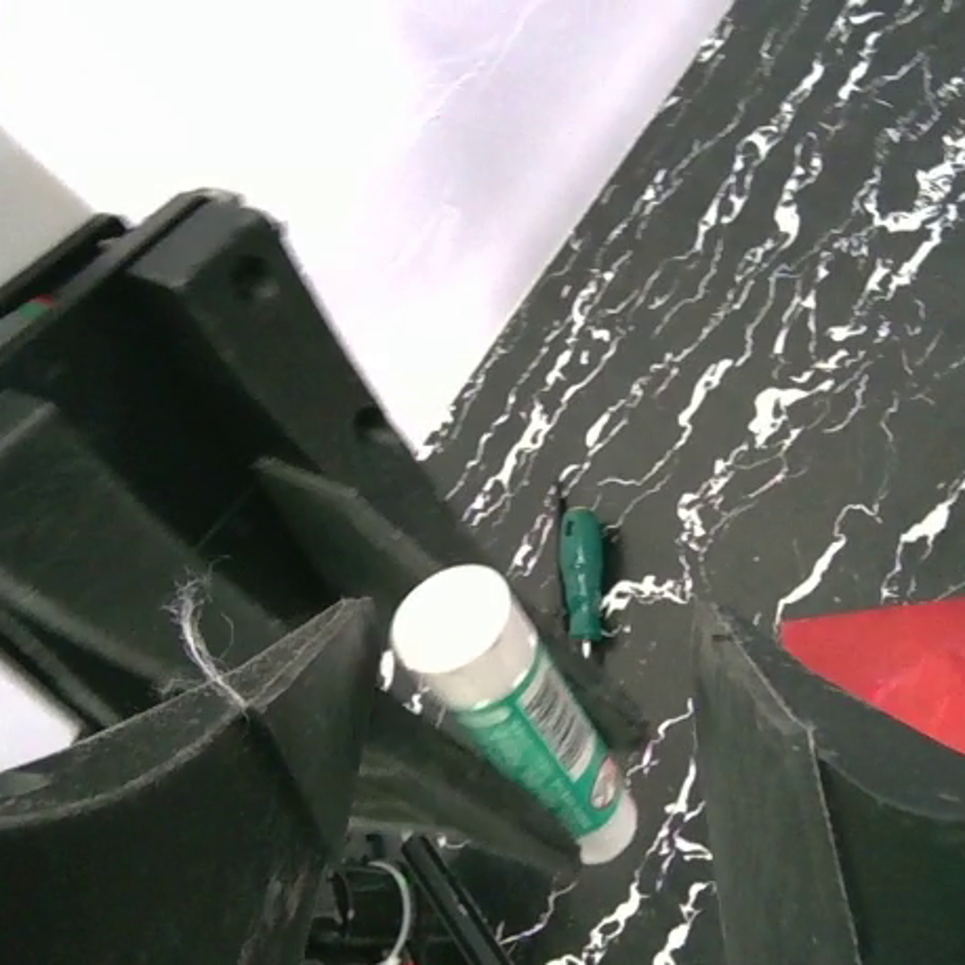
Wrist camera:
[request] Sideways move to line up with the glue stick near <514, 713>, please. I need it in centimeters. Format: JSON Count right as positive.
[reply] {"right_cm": -0.2}
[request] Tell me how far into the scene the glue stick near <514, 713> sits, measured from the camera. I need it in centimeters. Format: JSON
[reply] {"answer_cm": 14.3}
